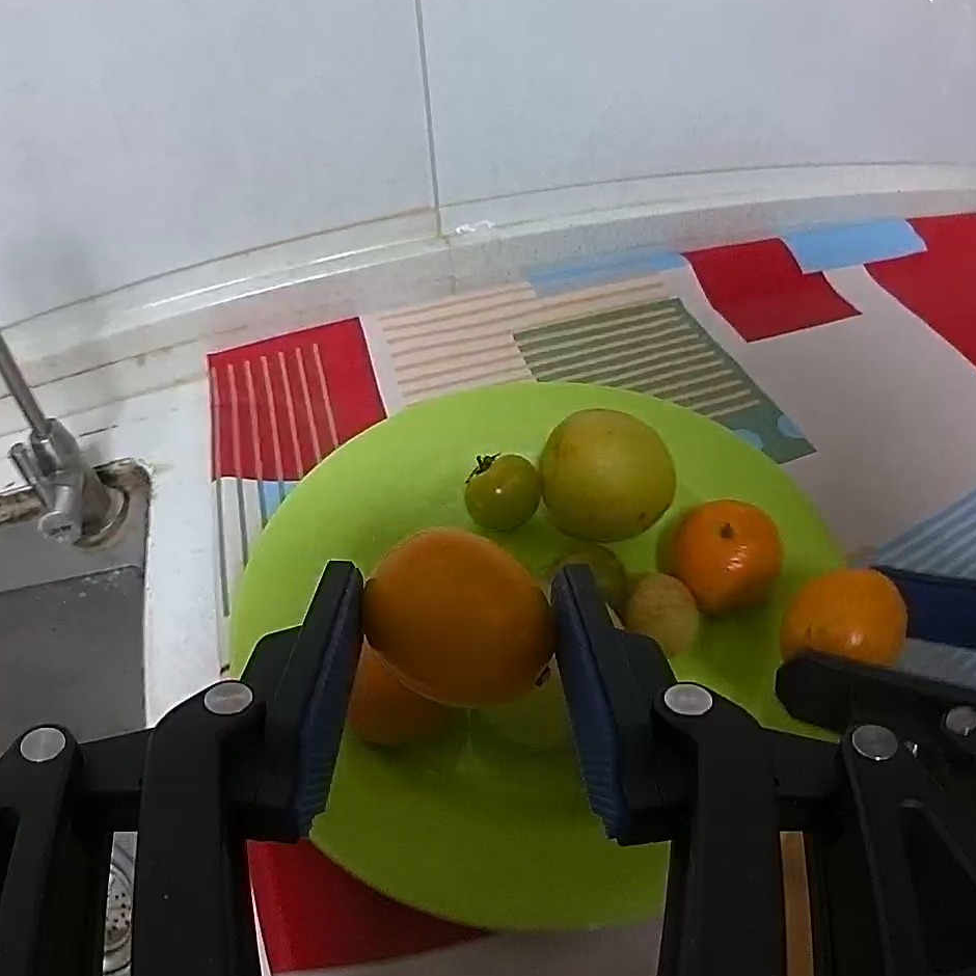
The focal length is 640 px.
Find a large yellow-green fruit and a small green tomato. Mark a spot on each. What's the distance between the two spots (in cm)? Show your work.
Large yellow-green fruit: at (607, 472), depth ≈ 21.5 cm
Small green tomato: at (500, 489), depth ≈ 23.5 cm
Gap in the image plane ≈ 3.6 cm
Depth gap = 23.5 - 21.5 = 2.0 cm
Distance = sqrt(gap in the image plane^2 + depth gap^2) = sqrt(3.6^2 + 2.0^2) = 4.1 cm
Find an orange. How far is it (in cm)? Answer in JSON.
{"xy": [458, 616], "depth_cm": 10.7}
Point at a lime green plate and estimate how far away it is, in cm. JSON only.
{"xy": [382, 481], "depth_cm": 25.8}
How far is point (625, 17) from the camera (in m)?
0.298
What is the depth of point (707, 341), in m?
0.338
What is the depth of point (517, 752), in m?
0.180
